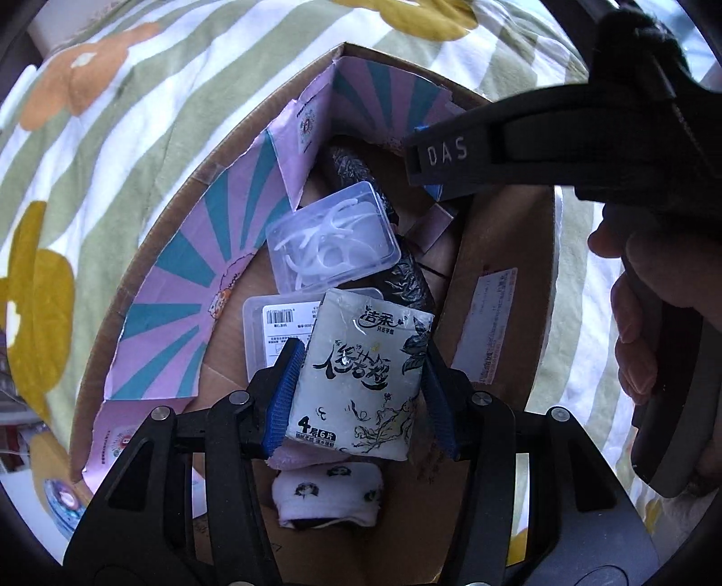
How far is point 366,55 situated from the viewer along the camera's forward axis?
143mm

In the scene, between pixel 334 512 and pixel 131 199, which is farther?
pixel 131 199

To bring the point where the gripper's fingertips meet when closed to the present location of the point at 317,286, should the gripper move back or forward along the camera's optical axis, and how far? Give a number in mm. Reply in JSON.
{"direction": "forward", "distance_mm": 46}

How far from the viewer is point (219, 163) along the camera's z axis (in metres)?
0.103

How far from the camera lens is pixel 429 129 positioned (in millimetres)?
67

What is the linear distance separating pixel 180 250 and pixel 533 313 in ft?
0.536

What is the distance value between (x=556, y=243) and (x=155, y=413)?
18.2 centimetres

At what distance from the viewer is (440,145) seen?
0.066m

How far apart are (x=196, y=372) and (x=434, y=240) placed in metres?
0.189

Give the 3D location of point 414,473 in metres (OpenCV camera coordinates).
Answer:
(0.029, 0.109, 0.125)

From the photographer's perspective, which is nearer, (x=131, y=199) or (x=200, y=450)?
(x=200, y=450)

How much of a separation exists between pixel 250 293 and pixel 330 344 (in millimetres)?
106

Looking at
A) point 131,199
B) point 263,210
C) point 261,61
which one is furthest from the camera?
point 261,61

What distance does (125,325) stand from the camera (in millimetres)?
82

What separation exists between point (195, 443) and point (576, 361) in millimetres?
313

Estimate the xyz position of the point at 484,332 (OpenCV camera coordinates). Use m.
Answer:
(0.066, 0.029, 0.136)

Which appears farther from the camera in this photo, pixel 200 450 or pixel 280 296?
pixel 280 296

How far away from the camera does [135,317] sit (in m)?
0.088

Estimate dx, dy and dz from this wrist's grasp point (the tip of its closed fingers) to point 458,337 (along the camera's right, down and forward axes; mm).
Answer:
(58, 1, 25)

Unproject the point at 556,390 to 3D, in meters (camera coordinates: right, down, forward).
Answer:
(0.189, 0.109, 0.204)

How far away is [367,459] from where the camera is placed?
0.151 metres

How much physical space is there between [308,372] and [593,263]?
0.333 m

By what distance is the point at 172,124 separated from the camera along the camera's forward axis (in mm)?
199

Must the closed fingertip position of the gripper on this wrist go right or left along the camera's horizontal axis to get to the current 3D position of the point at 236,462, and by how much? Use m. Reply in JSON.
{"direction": "left", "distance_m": 0.029}

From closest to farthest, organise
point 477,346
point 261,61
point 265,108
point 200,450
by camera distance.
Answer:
1. point 200,450
2. point 265,108
3. point 477,346
4. point 261,61

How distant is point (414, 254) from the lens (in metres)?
0.198

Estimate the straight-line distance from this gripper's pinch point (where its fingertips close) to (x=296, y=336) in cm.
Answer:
4.2
